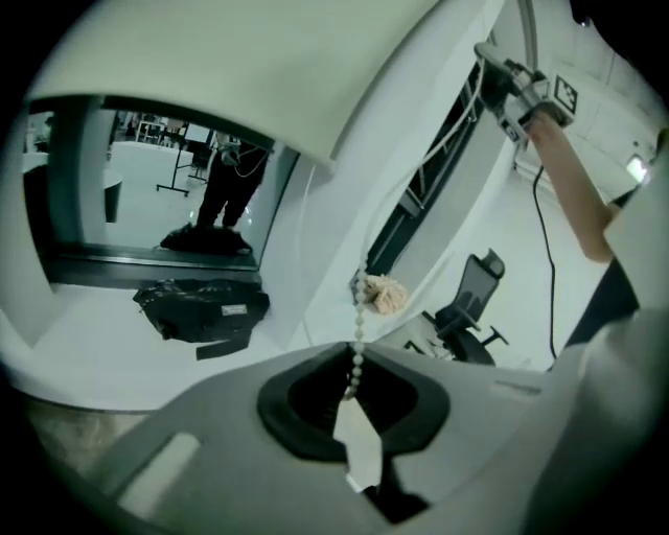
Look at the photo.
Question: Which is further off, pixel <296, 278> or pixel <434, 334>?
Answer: pixel <434, 334>

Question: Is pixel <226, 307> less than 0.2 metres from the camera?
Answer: No

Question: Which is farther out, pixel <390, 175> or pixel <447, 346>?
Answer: pixel <447, 346>

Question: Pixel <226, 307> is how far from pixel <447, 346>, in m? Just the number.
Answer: 1.217

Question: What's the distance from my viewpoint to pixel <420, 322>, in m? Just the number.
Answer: 1.907

